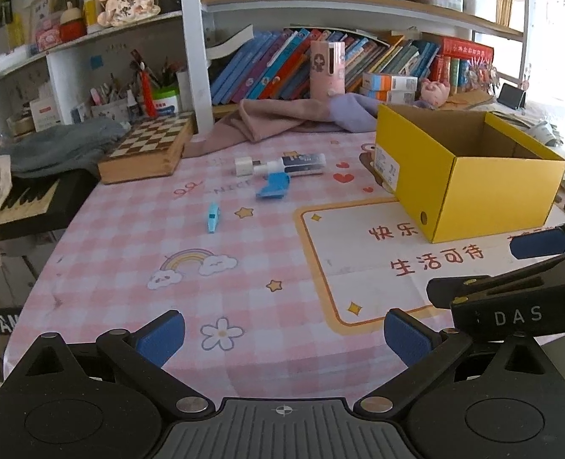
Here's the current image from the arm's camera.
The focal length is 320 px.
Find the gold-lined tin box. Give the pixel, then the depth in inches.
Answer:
This image doesn't seem to have a gold-lined tin box in it.
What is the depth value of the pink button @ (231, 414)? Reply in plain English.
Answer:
There isn't a pink button in this view.
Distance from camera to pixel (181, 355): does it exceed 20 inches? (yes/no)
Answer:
no
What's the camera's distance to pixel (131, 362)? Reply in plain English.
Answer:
Around 2.9 inches.
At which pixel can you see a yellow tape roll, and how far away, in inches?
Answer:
This photo doesn't show any yellow tape roll.
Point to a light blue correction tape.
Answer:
(212, 217)
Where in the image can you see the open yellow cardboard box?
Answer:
(491, 194)
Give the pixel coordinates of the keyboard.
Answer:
(32, 202)
